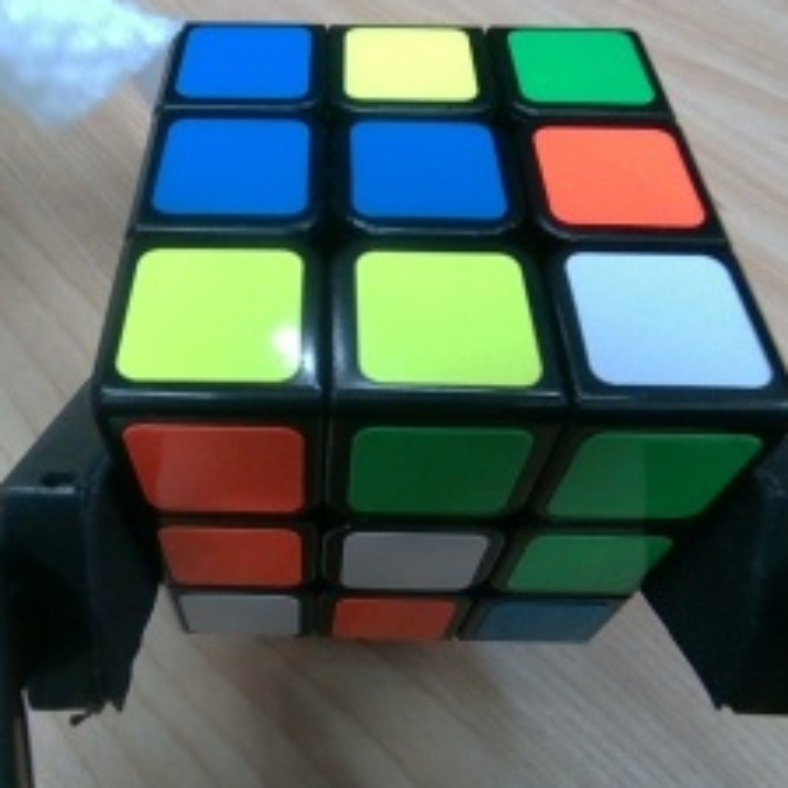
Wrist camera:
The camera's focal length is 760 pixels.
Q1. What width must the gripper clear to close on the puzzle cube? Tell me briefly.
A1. Maybe 0.048 m.

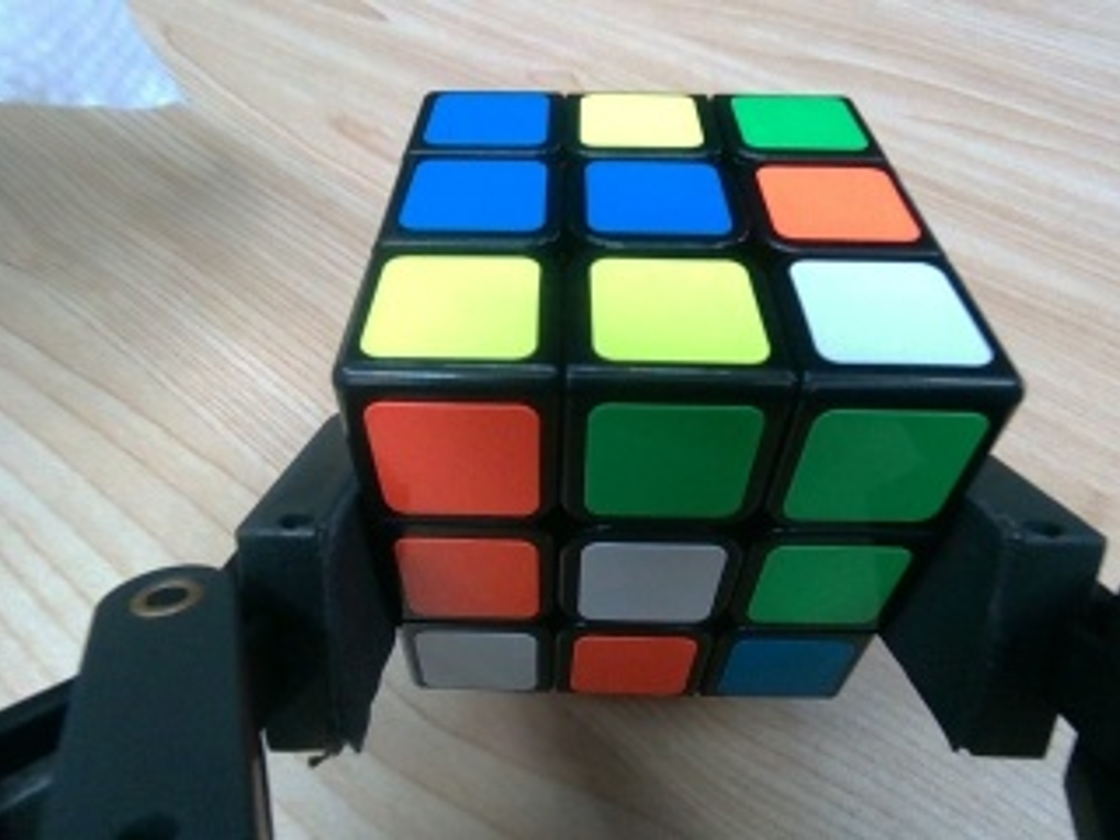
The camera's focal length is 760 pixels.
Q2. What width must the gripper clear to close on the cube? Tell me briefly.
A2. Maybe 0.051 m.

